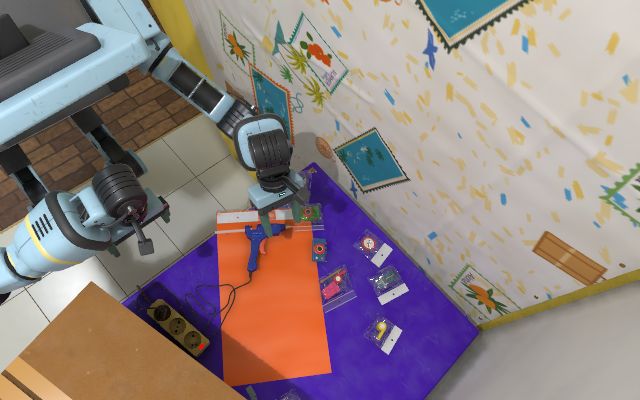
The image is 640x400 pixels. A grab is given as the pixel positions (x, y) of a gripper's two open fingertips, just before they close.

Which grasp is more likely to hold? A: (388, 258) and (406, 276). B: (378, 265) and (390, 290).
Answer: B

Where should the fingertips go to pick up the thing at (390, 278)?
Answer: [[380, 265], [390, 288]]

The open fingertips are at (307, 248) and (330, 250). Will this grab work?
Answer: Yes

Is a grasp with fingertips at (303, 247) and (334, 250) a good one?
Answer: Yes

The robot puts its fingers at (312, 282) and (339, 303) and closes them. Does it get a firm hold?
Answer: Yes

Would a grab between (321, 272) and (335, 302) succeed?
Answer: Yes

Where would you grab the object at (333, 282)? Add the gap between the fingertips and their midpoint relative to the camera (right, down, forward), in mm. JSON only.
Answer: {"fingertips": [[320, 271], [339, 301]], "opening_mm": 86, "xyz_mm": [25, 216, 1122]}

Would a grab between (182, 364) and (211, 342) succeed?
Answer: No

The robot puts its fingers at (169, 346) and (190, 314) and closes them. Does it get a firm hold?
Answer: Yes

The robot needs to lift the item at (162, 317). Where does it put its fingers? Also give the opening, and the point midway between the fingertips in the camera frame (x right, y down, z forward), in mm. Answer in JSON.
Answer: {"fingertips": [[167, 339], [189, 316]], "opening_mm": 66, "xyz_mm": [-318, 289, 1016]}

